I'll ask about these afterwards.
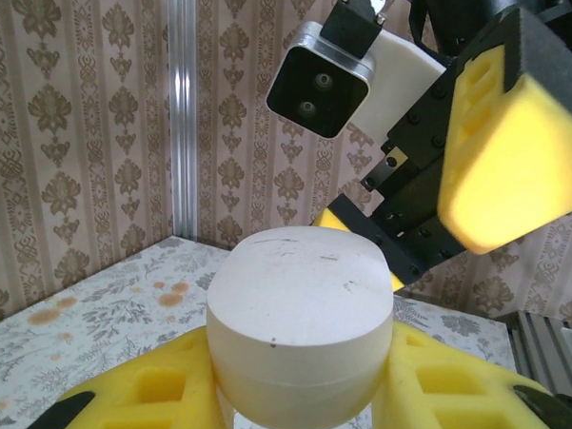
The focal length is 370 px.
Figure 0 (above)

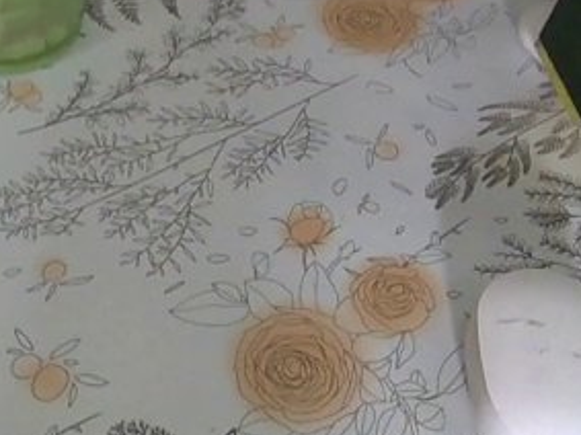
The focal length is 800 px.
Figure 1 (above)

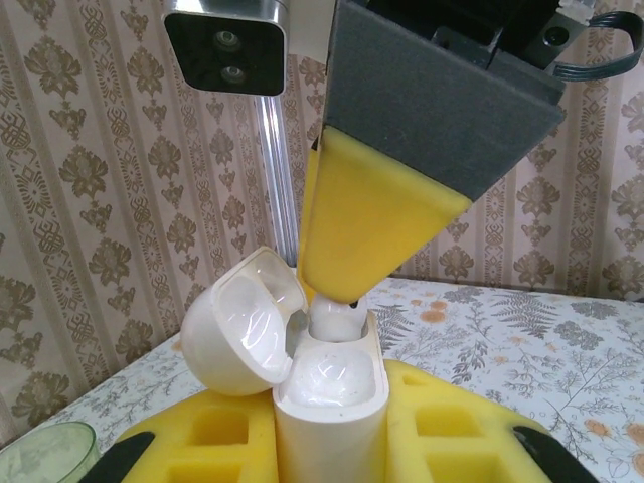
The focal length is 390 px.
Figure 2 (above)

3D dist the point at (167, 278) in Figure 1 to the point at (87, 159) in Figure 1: 2.5 inches
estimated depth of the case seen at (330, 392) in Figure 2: 2.7 inches
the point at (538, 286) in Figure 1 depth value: 9.8 inches
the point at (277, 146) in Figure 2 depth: 35.1 inches
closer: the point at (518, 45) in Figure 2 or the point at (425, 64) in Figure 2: the point at (425, 64) in Figure 2
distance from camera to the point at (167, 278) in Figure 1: 10.7 inches
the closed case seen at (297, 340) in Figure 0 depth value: 2.4 inches
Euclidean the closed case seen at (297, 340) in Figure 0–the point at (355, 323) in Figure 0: 0.4 inches
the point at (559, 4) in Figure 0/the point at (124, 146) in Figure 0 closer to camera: the point at (559, 4) in Figure 0
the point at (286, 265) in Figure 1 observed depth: 11.0 inches
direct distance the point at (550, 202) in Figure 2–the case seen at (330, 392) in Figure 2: 28.8 inches
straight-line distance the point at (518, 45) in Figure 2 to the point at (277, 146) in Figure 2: 32.0 inches
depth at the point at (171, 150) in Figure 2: 26.5 inches
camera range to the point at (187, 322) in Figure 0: 22.5 inches
